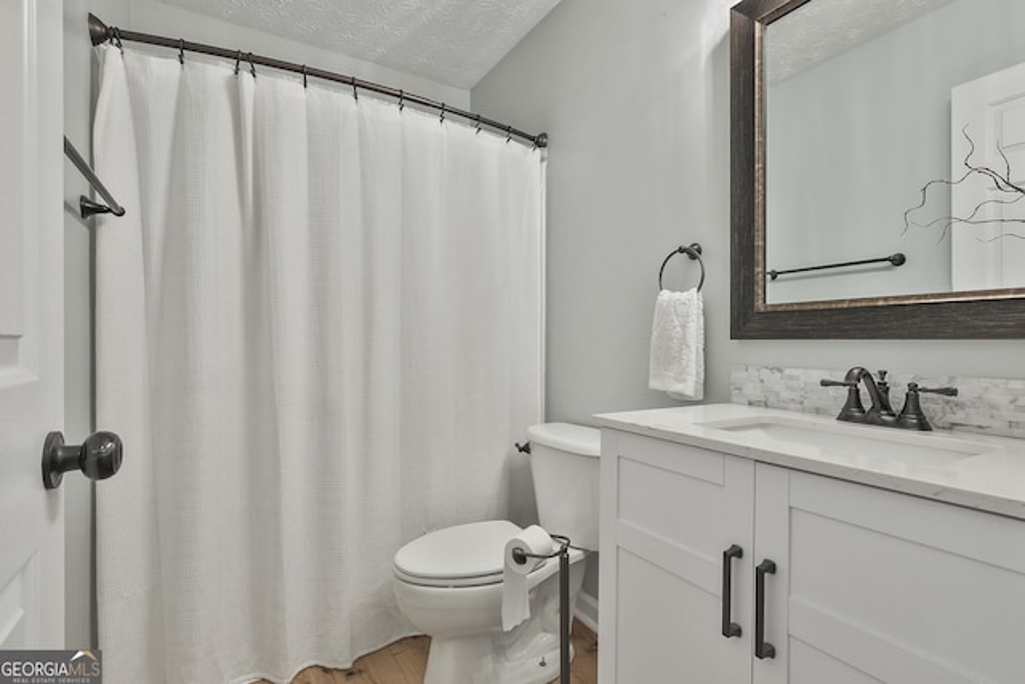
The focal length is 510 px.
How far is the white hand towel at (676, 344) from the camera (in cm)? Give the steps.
Opposite edges: (681, 291), (676, 398)
Actual size ≈ 30.6 cm
Apparent size = √((681 - 676)² + (398 - 291)²) = 107 px
Distance = focal length × actual size / apparent size = 510 × 30.6 / 107 = 145.9 cm
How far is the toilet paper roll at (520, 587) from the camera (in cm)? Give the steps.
Opposite edges: (543, 528), (502, 630)
Actual size ≈ 27.5 cm
Apparent size = √((543 - 502)² + (630 - 528)²) = 110 px
Distance = focal length × actual size / apparent size = 510 × 27.5 / 110 = 127.5 cm
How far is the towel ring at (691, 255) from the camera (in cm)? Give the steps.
Opposite edges: (697, 243), (697, 291)
Actual size ≈ 14.4 cm
Apparent size = 291 - 243 = 48 px
Distance = focal length × actual size / apparent size = 510 × 14.4 / 48 = 153.0 cm
